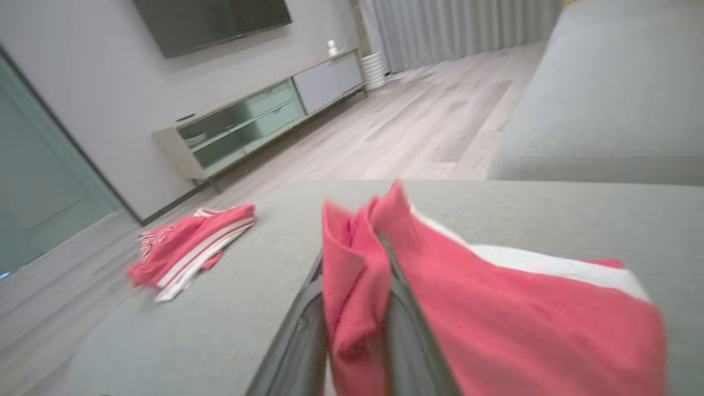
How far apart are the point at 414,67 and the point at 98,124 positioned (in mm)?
3366

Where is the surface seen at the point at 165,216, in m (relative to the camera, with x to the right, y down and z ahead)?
(-1.318, -0.028, 1.886)

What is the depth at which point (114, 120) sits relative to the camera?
1.646 meters

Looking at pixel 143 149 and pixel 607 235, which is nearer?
pixel 607 235

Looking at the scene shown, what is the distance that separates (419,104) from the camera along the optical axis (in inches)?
81.87

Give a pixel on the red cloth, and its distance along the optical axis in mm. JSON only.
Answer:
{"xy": [494, 319], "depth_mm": 133}

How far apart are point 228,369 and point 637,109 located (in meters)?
0.644

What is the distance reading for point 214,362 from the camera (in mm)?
251

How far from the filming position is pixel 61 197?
6.676ft

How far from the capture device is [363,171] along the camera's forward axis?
141.8 cm

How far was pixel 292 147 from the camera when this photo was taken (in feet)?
7.416

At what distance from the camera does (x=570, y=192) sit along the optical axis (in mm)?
279

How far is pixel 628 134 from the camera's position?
371 millimetres

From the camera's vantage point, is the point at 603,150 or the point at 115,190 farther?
the point at 115,190

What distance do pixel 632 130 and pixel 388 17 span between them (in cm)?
381.5

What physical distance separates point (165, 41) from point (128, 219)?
1372 millimetres

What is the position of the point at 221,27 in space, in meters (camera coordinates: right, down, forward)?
(-0.966, -1.424, 1.956)

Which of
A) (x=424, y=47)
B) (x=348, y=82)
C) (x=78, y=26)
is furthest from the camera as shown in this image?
(x=424, y=47)
